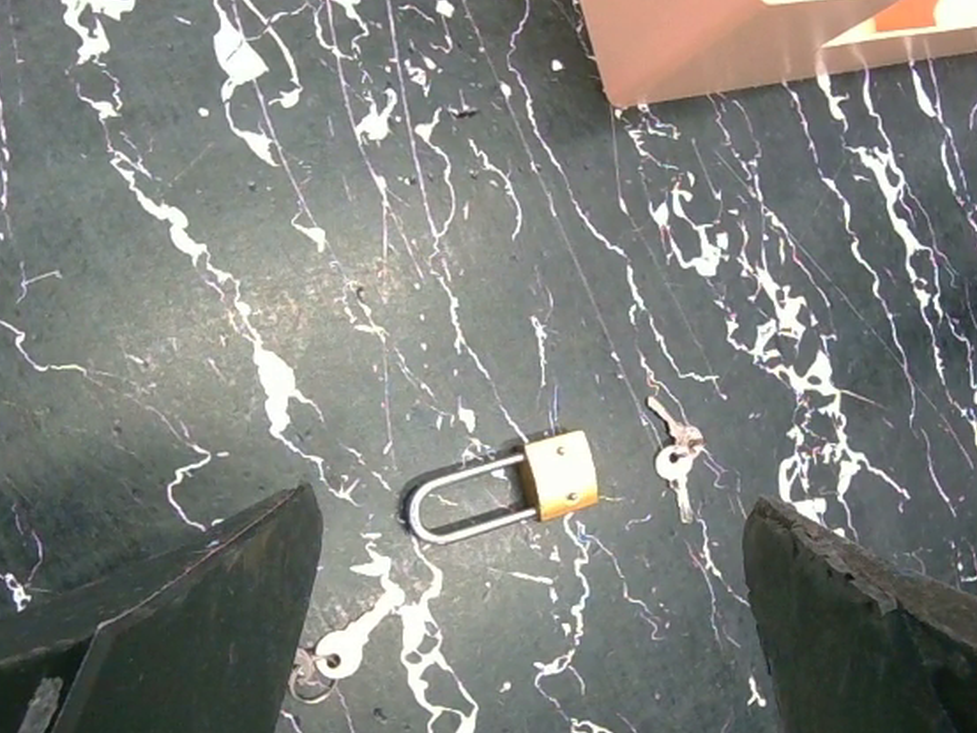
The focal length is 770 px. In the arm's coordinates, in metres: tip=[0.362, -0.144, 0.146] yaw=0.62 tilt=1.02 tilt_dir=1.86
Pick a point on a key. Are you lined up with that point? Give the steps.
Key: pixel (674, 461)
Spot straight below the gripper: (354, 486)
Error right in the picture ≈ 0.135 m
Error up in the picture ≈ 0.009 m
Picture right, in the arm's axes = (cos(yaw), sin(yaw)) = (cos(0.62), sin(0.62)) = (0.814, 0.581)
Picture up, in the arm's axes = (-sin(yaw), cos(yaw)) = (-0.581, 0.814)
Move = error right × picture right + error up × picture up = 0.135 × (0.814, 0.581) + 0.009 × (-0.581, 0.814) = (0.105, 0.086) m
New position = tip + move = (0.362, -0.144) + (0.105, 0.086) = (0.467, -0.058) m
Distance to move = √(0.105² + 0.086²) = 0.136 m
Lined up (within 0.02 m)? 0.136 ≥ 0.02, so no
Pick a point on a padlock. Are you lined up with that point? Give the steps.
Padlock: pixel (559, 474)
Spot straight below the gripper: (354, 486)
Error right in the picture ≈ 0.073 m
Error up in the picture ≈ 0.004 m
Picture right, in the arm's axes = (cos(yaw), sin(yaw)) = (cos(0.62), sin(0.62)) = (0.814, 0.581)
Picture up, in the arm's axes = (-sin(yaw), cos(yaw)) = (-0.581, 0.814)
Move = error right × picture right + error up × picture up = 0.073 × (0.814, 0.581) + 0.004 × (-0.581, 0.814) = (0.057, 0.046) m
New position = tip + move = (0.362, -0.144) + (0.057, 0.046) = (0.419, -0.098) m
Distance to move = √(0.057² + 0.046²) = 0.073 m
Lined up (within 0.02 m)? 0.073 ≥ 0.02, so no
